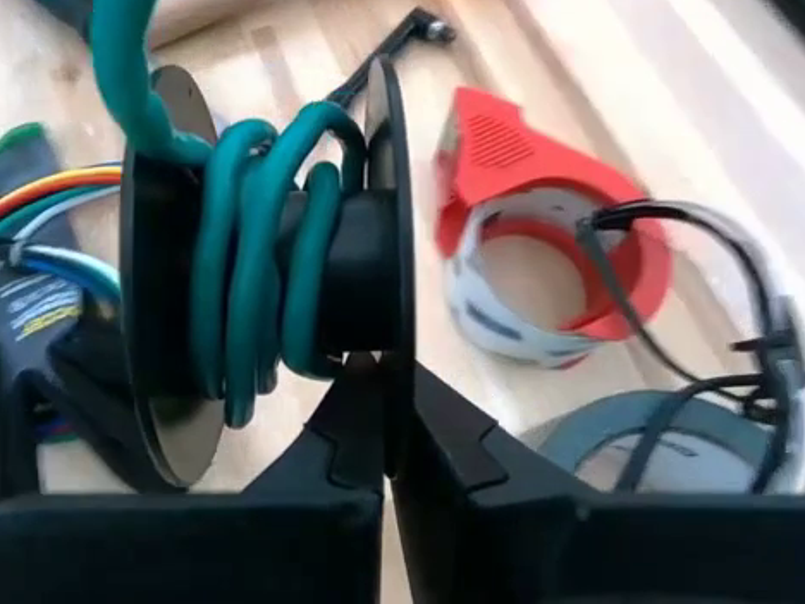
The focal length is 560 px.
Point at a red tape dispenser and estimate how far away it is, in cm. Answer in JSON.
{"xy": [520, 183], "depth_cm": 24.6}
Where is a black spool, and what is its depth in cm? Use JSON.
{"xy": [367, 300], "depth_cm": 9.9}
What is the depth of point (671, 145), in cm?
31.9
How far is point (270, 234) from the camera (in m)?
0.10
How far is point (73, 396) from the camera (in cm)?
24.2
